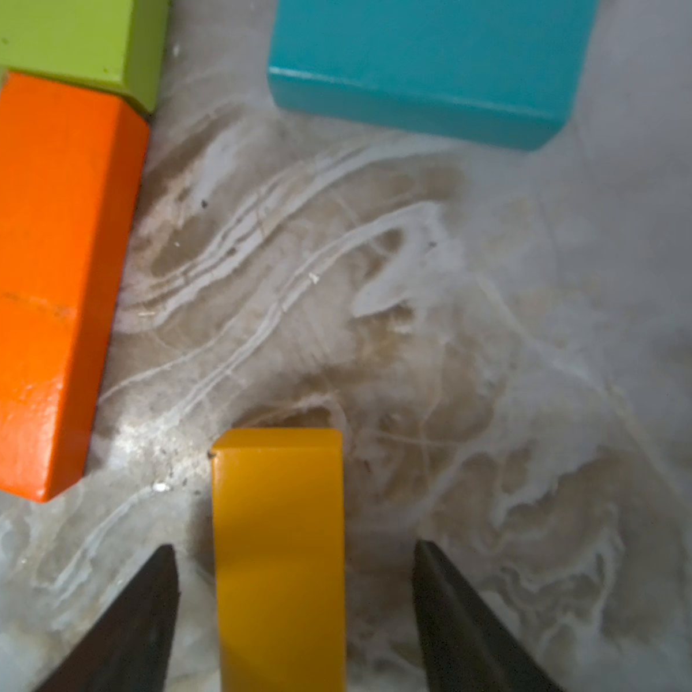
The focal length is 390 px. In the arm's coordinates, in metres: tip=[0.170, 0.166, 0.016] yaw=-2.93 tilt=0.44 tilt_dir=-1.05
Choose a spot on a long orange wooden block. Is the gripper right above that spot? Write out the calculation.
Long orange wooden block: at (46, 281)
Where the gripper would land: (300, 565)
Offset right in the image ≈ -0.056 m
Offset up in the image ≈ 0.063 m
Image right, in the arm's axes = (cos(yaw), sin(yaw)) = (cos(-2.93), sin(-2.93)) = (-0.978, -0.210)
Image up, in the arm's axes = (-sin(yaw), cos(yaw)) = (0.210, -0.978)
Move = offset right · image right + offset up · image up = -0.056 · (-0.978, -0.210) + 0.063 · (0.210, -0.978) = (0.068, -0.050) m
Goal = tip + move = (0.170, 0.166) + (0.068, -0.050) = (0.238, 0.116) m
Length of the move = √(0.068² + (-0.050)²) = 0.084 m
Lined up (within 0.02 m)? 0.084 ≥ 0.02, so no
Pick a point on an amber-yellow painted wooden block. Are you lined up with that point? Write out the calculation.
Amber-yellow painted wooden block: at (278, 480)
Where the gripper would land: (300, 565)
Offset right in the image ≈ -0.003 m
Offset up in the image ≈ 0.024 m
Image right, in the arm's axes = (cos(yaw), sin(yaw)) = (cos(-2.93), sin(-2.93)) = (-0.978, -0.210)
Image up, in the arm's axes = (-sin(yaw), cos(yaw)) = (0.210, -0.978)
Move = offset right · image right + offset up · image up = -0.003 · (-0.978, -0.210) + 0.024 · (0.210, -0.978) = (0.008, -0.023) m
Goal = tip + move = (0.170, 0.166) + (0.008, -0.023) = (0.178, 0.143) m
Length of the move = √(0.008² + (-0.023)²) = 0.024 m
Lined up (within 0.02 m)? 0.024 ≥ 0.02, so no
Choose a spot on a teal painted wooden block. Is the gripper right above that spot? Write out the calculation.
Teal painted wooden block: at (422, 67)
Where the gripper would land: (300, 565)
Offset right in the image ≈ 0.025 m
Offset up in the image ≈ 0.102 m
Image right, in the arm's axes = (cos(yaw), sin(yaw)) = (cos(-2.93), sin(-2.93)) = (-0.978, -0.210)
Image up, in the arm's axes = (-sin(yaw), cos(yaw)) = (0.210, -0.978)
Move = offset right · image right + offset up · image up = 0.025 · (-0.978, -0.210) + 0.102 · (0.210, -0.978) = (-0.003, -0.105) m
Goal = tip + move = (0.170, 0.166) + (-0.003, -0.105) = (0.167, 0.061) m
Length of the move = √((-0.003)² + (-0.105)²) = 0.105 m
Lined up (within 0.02 m)? 0.105 ≥ 0.02, so no
